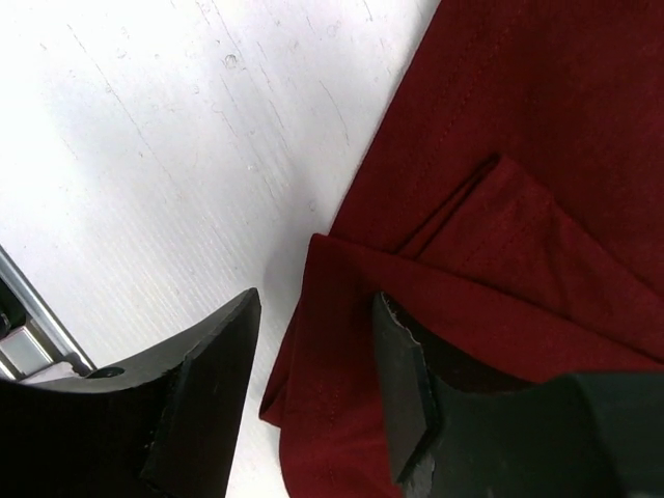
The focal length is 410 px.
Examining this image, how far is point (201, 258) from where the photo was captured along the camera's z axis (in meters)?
0.159

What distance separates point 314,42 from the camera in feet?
0.408

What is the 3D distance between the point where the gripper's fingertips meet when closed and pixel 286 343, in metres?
0.028

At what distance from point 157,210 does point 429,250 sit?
0.335ft

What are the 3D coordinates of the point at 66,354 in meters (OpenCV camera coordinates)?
(-0.126, 0.047, 0.191)

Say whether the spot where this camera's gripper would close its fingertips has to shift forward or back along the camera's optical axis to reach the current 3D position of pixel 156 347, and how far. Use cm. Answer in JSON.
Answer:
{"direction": "back", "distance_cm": 5.7}

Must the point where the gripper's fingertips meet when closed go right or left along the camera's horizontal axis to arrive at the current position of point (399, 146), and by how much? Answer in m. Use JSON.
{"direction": "right", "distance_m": 0.028}

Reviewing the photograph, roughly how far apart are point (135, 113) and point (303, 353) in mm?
109

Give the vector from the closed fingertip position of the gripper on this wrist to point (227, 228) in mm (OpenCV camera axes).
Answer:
(-33, -26, 3)

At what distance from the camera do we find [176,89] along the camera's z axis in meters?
0.137

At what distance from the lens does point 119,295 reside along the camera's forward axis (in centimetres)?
17.2

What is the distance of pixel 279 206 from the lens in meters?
0.146

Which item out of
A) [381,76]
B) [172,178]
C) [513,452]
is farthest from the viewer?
[172,178]

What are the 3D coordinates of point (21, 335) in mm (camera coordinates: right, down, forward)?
(-149, 39, 193)

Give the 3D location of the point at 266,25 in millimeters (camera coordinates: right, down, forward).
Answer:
(-21, -71, 125)

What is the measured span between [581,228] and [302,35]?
0.345 ft

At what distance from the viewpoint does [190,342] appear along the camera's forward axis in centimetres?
9.4

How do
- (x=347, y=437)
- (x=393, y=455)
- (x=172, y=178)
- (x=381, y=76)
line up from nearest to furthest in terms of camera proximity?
(x=393, y=455) < (x=381, y=76) < (x=172, y=178) < (x=347, y=437)

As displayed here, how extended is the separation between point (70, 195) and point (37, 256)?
0.035 metres

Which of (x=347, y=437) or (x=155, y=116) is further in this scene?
(x=347, y=437)

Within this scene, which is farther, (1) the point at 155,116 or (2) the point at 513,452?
(1) the point at 155,116

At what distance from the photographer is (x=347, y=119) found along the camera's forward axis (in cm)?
13.1

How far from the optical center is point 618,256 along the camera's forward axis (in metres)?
0.128

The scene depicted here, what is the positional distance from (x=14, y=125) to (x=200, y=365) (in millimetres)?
137

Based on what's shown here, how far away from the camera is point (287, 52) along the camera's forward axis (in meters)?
0.127

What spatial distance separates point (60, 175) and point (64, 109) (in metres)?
0.026

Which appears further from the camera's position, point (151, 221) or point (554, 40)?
point (151, 221)
